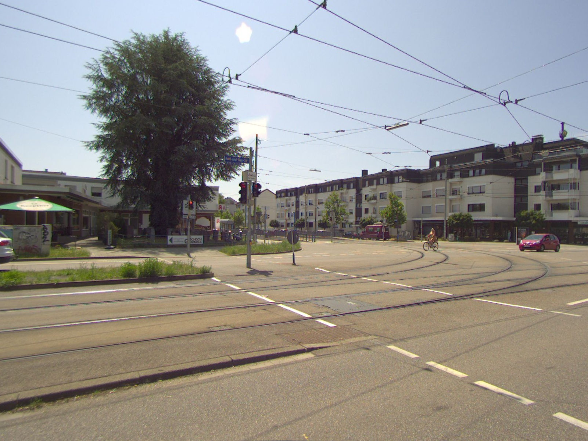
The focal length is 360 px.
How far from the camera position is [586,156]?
52.1 metres

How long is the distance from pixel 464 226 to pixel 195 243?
1982 inches

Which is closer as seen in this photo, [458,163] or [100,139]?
[100,139]

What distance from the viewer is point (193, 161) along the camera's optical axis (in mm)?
31638

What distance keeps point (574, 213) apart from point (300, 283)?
2296 inches

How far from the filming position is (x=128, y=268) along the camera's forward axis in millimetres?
10178

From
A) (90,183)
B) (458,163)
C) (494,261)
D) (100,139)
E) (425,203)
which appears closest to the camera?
(494,261)

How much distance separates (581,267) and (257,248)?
1734 centimetres

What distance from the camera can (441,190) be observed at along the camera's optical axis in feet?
211

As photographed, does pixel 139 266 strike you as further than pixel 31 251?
No

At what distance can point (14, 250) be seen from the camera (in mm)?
11730

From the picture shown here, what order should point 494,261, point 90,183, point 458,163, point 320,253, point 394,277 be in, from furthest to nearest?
point 458,163 > point 90,183 > point 320,253 > point 494,261 > point 394,277

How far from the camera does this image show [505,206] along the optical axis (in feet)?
196

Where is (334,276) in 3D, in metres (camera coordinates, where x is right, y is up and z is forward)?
(1.29, -1.72, 11.59)

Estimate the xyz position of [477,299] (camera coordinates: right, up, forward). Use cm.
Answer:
(416, -174, 834)

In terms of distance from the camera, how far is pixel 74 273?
31.3ft

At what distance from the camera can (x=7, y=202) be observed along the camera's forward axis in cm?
2027

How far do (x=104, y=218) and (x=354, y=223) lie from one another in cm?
5983

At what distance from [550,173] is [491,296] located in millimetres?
56602

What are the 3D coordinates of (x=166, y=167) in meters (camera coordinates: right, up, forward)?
(-11.71, 4.68, 32.88)

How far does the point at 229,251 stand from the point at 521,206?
54.6 metres

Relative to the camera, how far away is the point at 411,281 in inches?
424

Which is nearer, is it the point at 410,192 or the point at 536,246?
the point at 536,246
